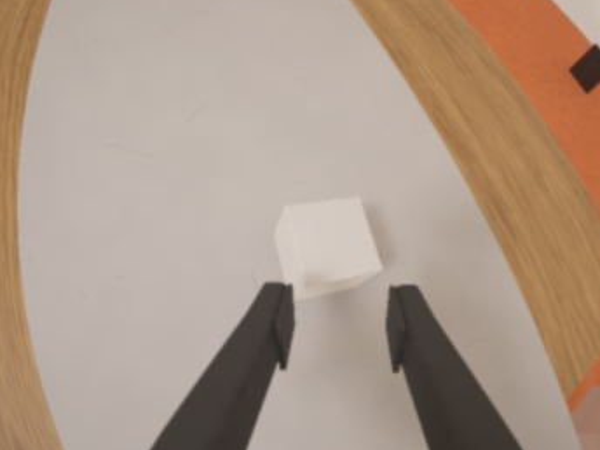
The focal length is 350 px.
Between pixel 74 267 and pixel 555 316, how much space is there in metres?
0.33

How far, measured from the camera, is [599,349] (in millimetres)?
215

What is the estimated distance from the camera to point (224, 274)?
183mm

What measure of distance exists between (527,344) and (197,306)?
220 mm

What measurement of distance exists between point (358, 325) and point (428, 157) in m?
0.14

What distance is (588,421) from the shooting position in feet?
2.60

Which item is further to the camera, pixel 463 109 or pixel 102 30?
pixel 463 109

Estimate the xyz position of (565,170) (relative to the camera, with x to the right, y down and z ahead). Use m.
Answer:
(0.283, -0.057, 0.294)

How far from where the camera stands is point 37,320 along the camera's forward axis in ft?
0.49

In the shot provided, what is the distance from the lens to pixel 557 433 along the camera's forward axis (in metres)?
0.18

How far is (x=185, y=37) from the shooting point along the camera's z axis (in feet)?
0.80

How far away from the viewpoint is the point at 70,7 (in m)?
0.23

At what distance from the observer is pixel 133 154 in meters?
0.20

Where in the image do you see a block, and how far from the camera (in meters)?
(325, 246), 0.159 meters

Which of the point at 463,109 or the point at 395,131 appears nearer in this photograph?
the point at 395,131

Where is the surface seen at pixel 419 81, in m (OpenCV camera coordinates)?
(0.106, -0.131, 0.284)

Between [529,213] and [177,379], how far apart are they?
0.29 meters
